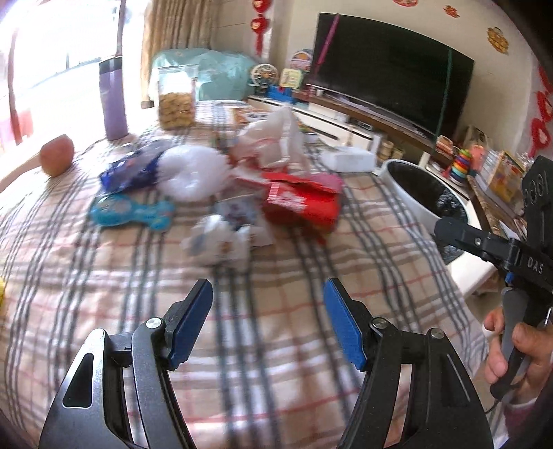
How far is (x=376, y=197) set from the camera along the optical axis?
0.271 metres

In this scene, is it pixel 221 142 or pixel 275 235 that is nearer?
pixel 275 235

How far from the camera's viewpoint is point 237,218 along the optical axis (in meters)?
0.172

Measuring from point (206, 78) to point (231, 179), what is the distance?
176.5 cm

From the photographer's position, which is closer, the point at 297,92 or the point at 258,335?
the point at 258,335

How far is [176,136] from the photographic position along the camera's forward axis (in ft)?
1.226

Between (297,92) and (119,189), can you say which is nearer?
(119,189)

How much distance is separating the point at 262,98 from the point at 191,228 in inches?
71.50

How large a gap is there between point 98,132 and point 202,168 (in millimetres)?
506

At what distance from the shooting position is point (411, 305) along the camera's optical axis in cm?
16.0

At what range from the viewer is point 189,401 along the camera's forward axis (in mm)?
94

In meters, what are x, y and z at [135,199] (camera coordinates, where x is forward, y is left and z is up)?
(0.213, 0.151, 0.032)

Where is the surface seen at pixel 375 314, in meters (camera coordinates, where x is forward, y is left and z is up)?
(0.155, -0.094, -0.075)

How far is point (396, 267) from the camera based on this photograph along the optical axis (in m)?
0.192

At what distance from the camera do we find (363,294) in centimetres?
16.8

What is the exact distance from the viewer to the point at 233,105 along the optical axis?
58.9cm
